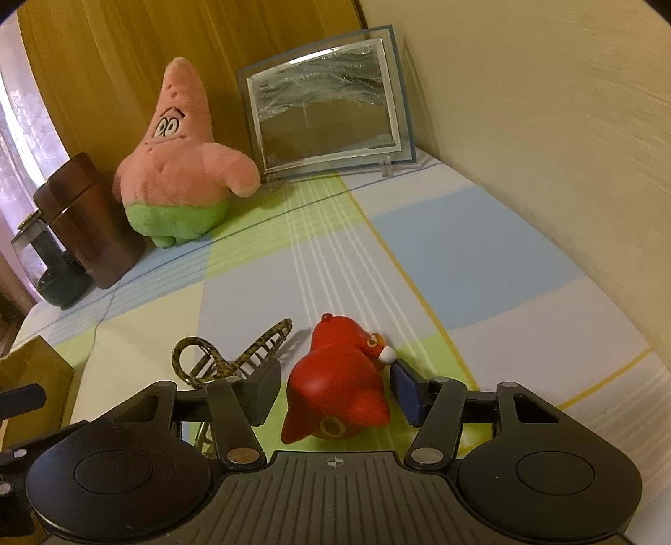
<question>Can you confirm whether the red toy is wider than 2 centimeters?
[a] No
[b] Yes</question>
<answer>[b]</answer>
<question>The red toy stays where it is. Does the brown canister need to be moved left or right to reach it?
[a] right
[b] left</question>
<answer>[a]</answer>
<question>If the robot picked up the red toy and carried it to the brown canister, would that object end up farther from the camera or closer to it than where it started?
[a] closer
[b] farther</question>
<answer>[b]</answer>
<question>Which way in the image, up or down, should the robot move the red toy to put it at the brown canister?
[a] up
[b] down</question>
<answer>[a]</answer>
